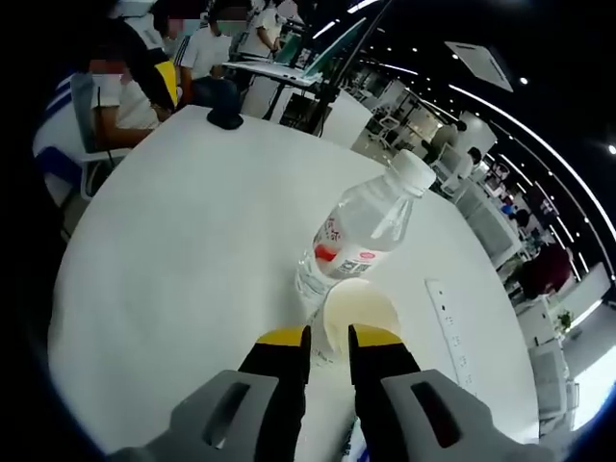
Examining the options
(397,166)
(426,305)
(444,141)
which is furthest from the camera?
(444,141)

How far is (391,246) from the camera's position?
6.83 inches

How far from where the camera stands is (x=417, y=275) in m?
0.376

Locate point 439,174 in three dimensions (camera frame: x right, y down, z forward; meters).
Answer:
(1.597, -0.855, 2.446)

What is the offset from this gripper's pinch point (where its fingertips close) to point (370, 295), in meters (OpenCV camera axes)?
(0.028, -0.003, 0.044)

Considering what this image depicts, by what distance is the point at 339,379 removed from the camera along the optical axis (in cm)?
18.9

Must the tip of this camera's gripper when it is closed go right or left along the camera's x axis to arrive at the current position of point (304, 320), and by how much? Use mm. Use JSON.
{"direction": "left", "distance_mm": 35}

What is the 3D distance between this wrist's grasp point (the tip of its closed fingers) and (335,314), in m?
0.021

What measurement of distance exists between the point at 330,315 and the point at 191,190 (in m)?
0.270

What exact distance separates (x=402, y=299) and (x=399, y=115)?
5.011 meters

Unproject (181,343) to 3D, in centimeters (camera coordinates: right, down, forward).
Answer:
(-14.0, 10.5, 14.1)

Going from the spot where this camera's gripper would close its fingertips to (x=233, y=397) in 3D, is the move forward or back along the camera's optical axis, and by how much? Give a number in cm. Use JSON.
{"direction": "back", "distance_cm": 8.1}

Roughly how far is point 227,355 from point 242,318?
4.5 centimetres

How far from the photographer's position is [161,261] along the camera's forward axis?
0.584 ft

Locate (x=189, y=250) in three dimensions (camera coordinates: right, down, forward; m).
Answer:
(-0.163, 0.018, 0.205)

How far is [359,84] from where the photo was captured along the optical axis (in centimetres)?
405.0

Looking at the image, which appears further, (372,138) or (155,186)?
(372,138)

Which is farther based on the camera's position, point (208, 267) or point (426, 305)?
point (426, 305)

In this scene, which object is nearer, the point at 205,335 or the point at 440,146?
the point at 205,335

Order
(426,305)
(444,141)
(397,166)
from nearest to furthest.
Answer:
(397,166), (426,305), (444,141)

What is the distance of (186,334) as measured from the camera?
0.150 m

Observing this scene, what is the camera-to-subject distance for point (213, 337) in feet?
0.533

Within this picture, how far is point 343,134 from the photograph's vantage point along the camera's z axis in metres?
1.962

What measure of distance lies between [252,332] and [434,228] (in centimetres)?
58.6

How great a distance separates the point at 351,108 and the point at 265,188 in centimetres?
189.4

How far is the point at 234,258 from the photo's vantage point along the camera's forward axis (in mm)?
231

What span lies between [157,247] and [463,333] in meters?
0.558
